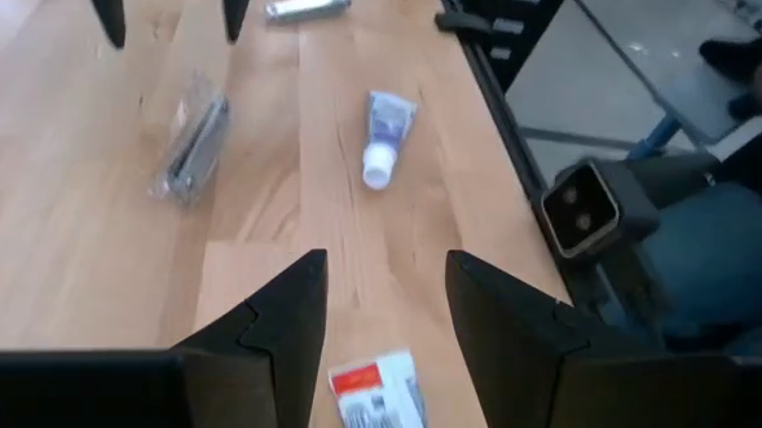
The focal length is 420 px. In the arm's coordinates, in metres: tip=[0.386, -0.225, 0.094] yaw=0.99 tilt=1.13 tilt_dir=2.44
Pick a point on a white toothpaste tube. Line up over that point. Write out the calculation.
White toothpaste tube: pixel (375, 387)
Where the gripper would land: (323, 393)
Error right in the picture ~ 0.021 m
Error up in the picture ~ 0.002 m
Picture right, in the arm's axes = (cos(yaw), sin(yaw)) = (cos(0.99), sin(0.99)) = (0.549, 0.836)
Picture up, in the arm's axes = (-sin(yaw), cos(yaw)) = (-0.836, 0.549)
Move = error right * picture right + error up * picture up = 0.021 * (0.549, 0.836) + 0.002 * (-0.836, 0.549) = (0.010, 0.019) m
Target = tip + move = (0.386, -0.225) + (0.010, 0.019) = (0.396, -0.206) m
Length of the move = sqrt(0.010**2 + 0.019**2) = 0.021 m
Lined up before moving (within 0.02 m)? 0.021 >= 0.02, so no
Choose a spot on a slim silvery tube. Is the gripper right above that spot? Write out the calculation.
Slim silvery tube: pixel (324, 3)
Where the gripper would land: (323, 393)
Error right in the picture ~ -0.020 m
Error up in the picture ~ 0.306 m
Picture right, in the arm's axes = (cos(yaw), sin(yaw)) = (cos(0.99), sin(0.99)) = (0.549, 0.836)
Picture up, in the arm's axes = (-sin(yaw), cos(yaw)) = (-0.836, 0.549)
Move = error right * picture right + error up * picture up = -0.020 * (0.549, 0.836) + 0.306 * (-0.836, 0.549) = (-0.267, 0.151) m
Target = tip + move = (0.386, -0.225) + (-0.267, 0.151) = (0.119, -0.074) m
Length of the move = sqrt((-0.267)**2 + 0.151**2) = 0.307 m
Lined up (within 0.02 m)? 0.307 >= 0.02, so no
